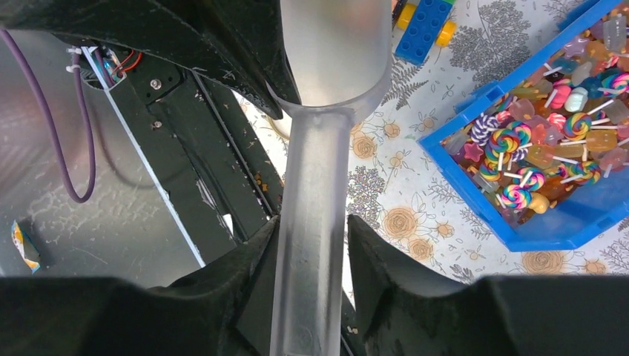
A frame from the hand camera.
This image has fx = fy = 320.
When pixel (582, 51) and pixel (146, 26) are compared by camera distance, the farther is pixel (582, 51).
The camera sees pixel (441, 242) at a depth of 400 mm.
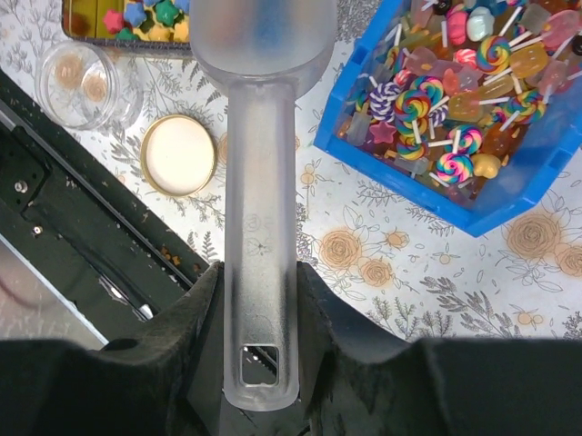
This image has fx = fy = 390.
When pixel (181, 179) and pixel (264, 78) are compared by camera distance, the farther is pixel (181, 179).
The camera sees pixel (544, 136) at a depth of 279 mm.
